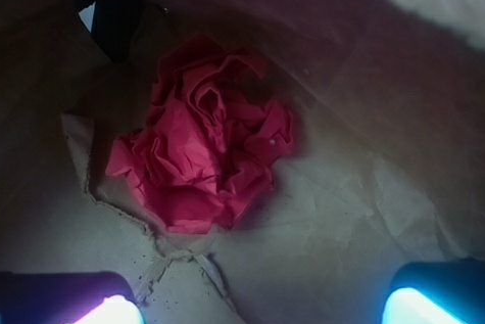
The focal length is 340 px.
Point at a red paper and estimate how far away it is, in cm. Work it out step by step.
Position in the image: (197, 166)
Opposite edges: (161, 222), (254, 55)
Size in the image = sqrt((254 - 161)^2 + (222 - 55)^2) = 191 px
Real size: about 5.7 cm
Depth = focal length * real size / size in the image = 340 * 5.7 / 191 = 10.1 cm
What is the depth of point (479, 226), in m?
0.098
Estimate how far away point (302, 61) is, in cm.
10.8
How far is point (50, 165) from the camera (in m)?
0.141
